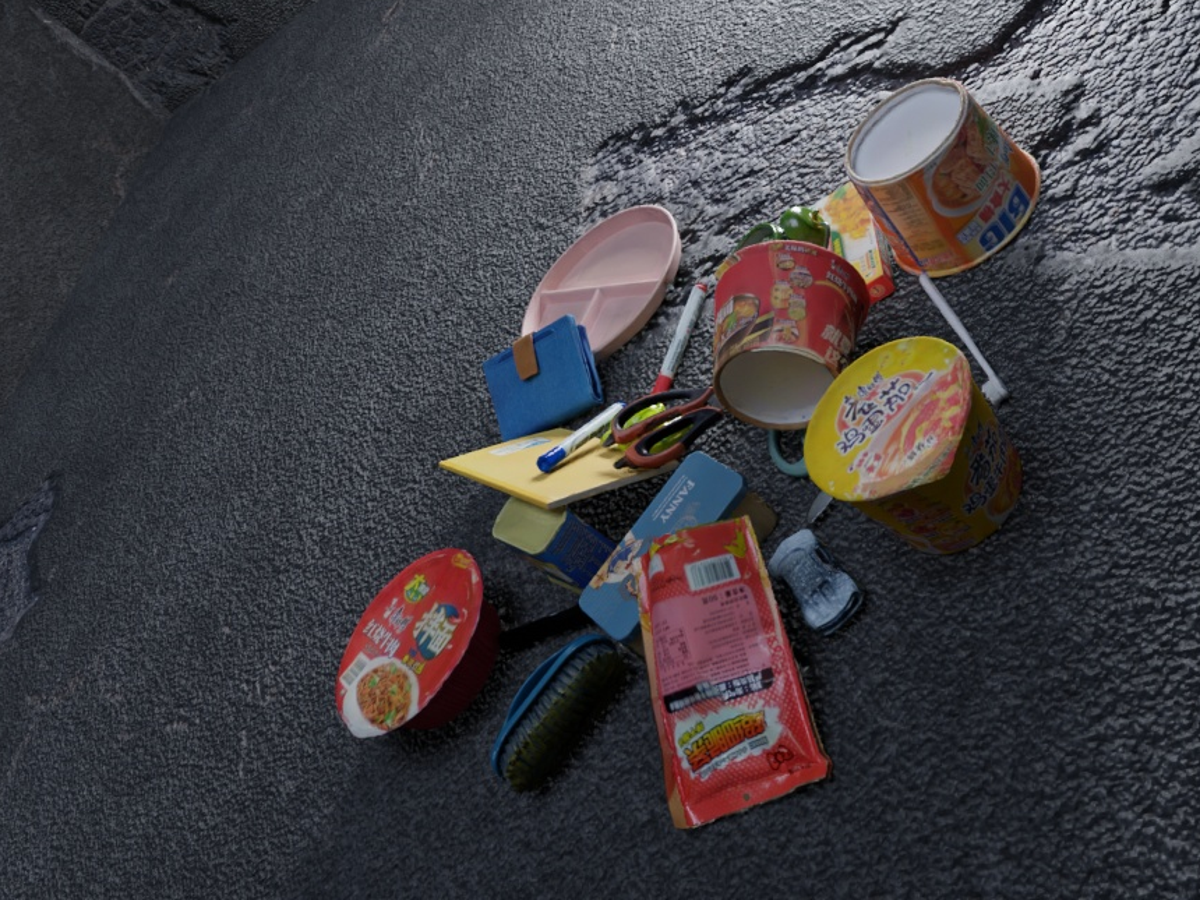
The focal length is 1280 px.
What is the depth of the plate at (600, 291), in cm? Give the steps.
Edge pixels: (637, 206), (536, 331)
Actual size across the view ≈ 18.1 cm
Size in pixels = √((637 − 536)² + (331 − 206)²) = 161 px
Distance = focal length × actual size / size in pixels = 1280 × 18.1 / 161 = 143.9 cm
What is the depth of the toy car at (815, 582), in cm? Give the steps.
Edge pixels: (780, 543), (847, 622)
Actual size across the view ≈ 8.0 cm
Size in pixels = √((847 − 780)² + (622 − 543)²) = 104 px
Distance = focal length × actual size / size in pixels = 1280 × 8.0 / 104 = 98.5 cm
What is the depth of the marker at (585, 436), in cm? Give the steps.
Edge pixels: (539, 470), (624, 402)
Actual size across the view ≈ 10.6 cm
Size in pixels = √((624 − 539)² + (470 − 402)²) = 109 px
Distance = focal length × actual size / size in pixels = 1280 × 10.6 / 109 = 124.5 cm
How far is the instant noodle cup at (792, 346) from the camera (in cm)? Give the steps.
Edge pixels: (790, 239), (790, 430)
Actual size across the view ≈ 16.0 cm
Size in pixels = 430 − 239 = 191 px
Distance = focal length × actual size / size in pixels = 1280 × 16.0 / 191 = 107.2 cm
